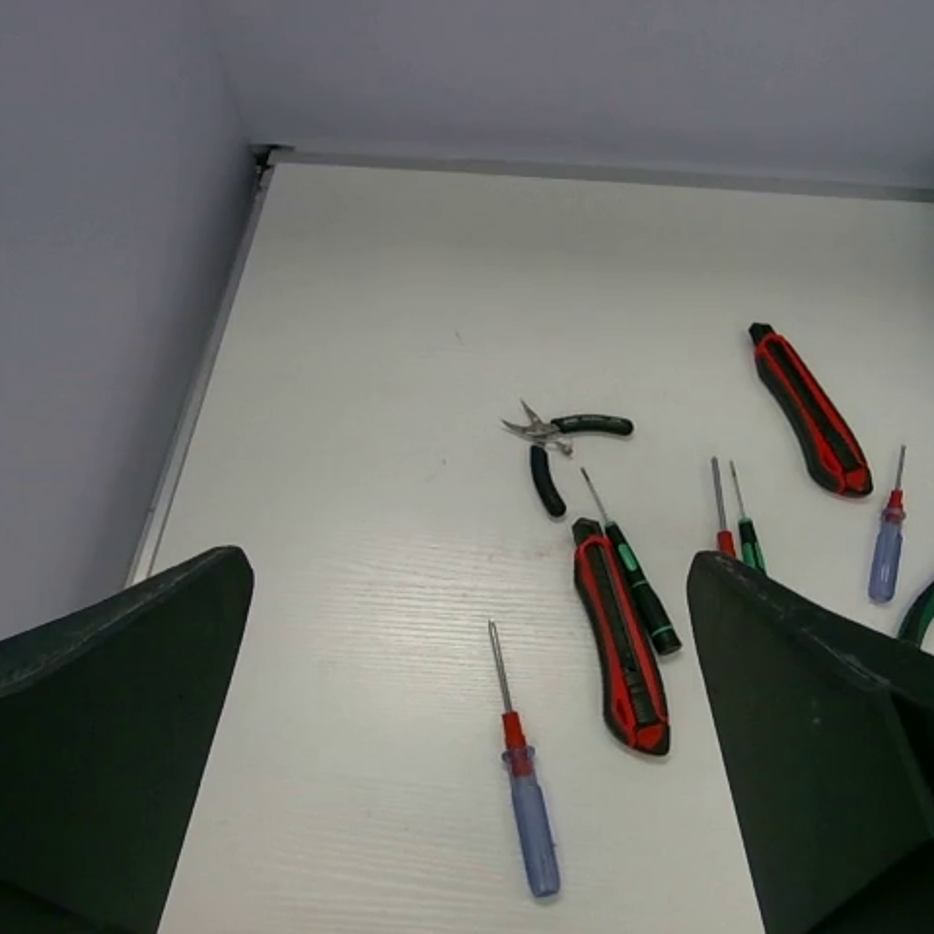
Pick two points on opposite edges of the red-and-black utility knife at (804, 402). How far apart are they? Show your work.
True size ≈ 15.1 cm
Opposite edges: (765, 325), (853, 496)
Size in pixels = sqrt((853 - 765)^2 + (496 - 325)^2) = 192 px
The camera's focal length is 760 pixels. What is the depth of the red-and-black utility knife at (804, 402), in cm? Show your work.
Distance from the camera = focal length * true size / size in pixels = 760 * 15.1 / 192 = 59.8 cm
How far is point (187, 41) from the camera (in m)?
0.591
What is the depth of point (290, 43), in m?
0.634
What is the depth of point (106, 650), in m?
0.096
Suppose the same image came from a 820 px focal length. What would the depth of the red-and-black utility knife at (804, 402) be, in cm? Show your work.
Distance from the camera = focal length * true size / size in pixels = 820 * 15.1 / 192 = 64.5 cm
